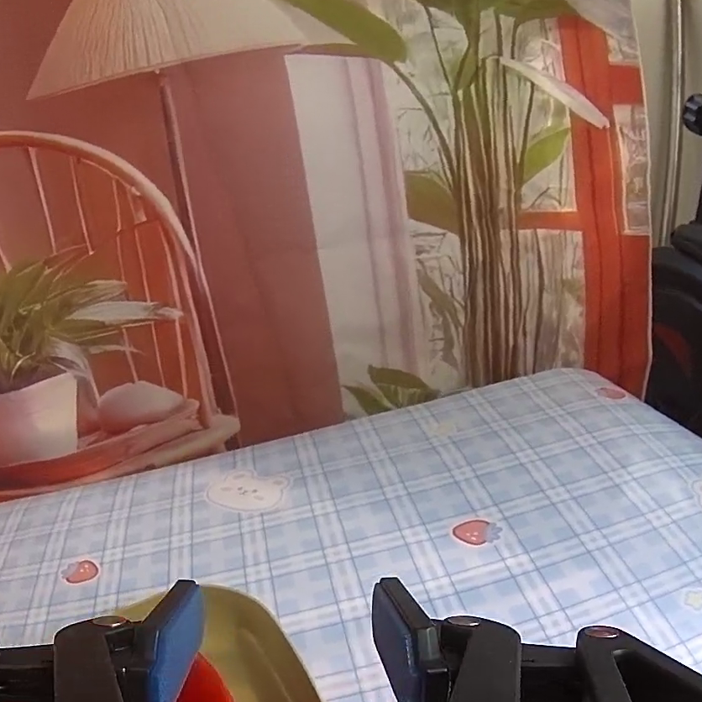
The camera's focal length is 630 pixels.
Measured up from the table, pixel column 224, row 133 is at 25.9 centimetres.
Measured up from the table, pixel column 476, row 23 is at 33.6 centimetres.
